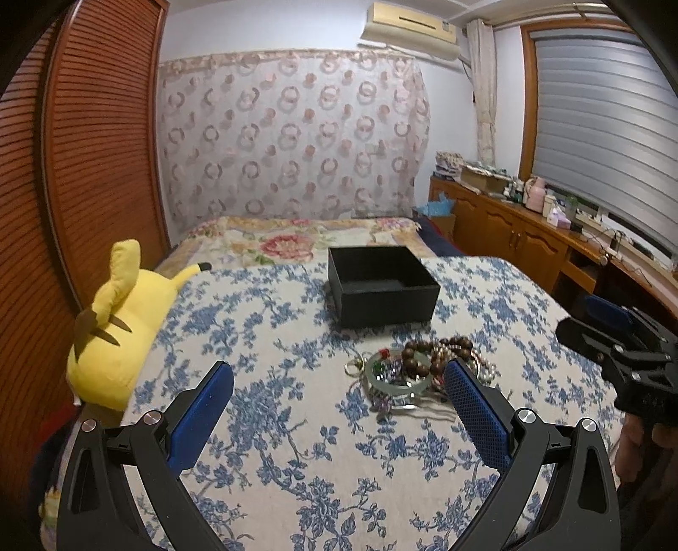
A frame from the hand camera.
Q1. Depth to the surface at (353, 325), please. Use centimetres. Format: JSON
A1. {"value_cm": 32.3}

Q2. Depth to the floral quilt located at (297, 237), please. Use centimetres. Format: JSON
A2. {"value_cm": 131.2}

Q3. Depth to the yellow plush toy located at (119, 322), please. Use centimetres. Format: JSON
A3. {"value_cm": 41.9}

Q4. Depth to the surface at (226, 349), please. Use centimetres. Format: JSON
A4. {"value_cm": 28.6}

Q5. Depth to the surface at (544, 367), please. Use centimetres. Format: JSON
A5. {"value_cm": 25.8}

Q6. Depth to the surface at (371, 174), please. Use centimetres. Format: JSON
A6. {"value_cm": 209.4}

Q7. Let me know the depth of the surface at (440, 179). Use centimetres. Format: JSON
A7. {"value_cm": 207.1}

